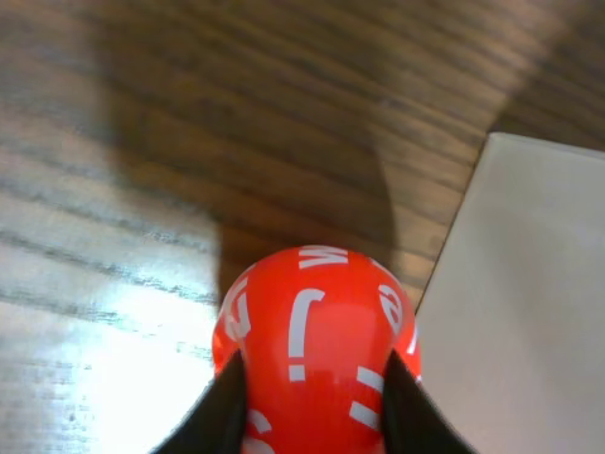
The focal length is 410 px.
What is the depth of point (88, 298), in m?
0.110
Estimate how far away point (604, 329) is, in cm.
8.3
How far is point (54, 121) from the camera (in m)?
0.094
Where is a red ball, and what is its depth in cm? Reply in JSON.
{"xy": [316, 319], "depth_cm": 8.2}
